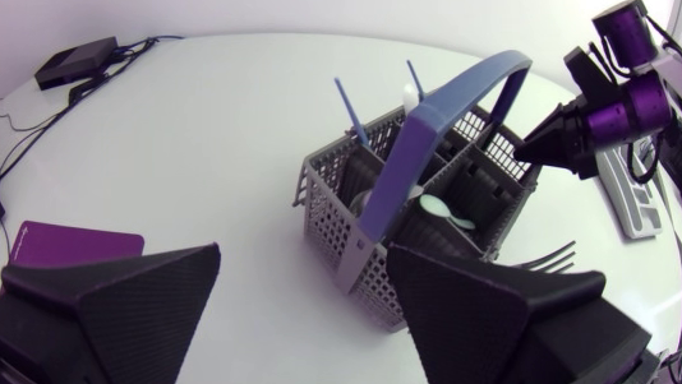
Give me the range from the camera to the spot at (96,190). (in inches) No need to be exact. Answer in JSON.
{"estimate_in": 11}
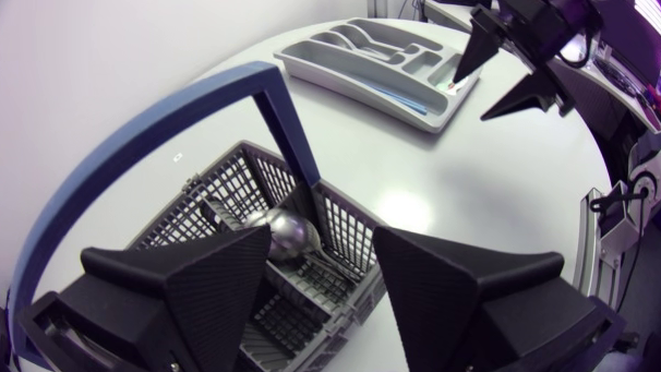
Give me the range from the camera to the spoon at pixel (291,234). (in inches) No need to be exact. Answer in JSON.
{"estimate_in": 6}
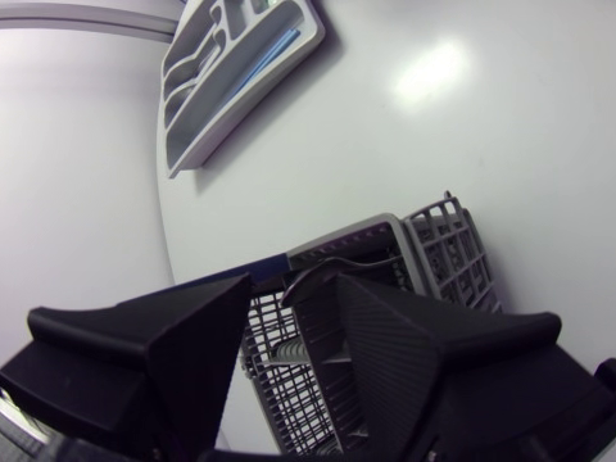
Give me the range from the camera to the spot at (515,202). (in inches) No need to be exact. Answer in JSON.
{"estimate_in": 6}
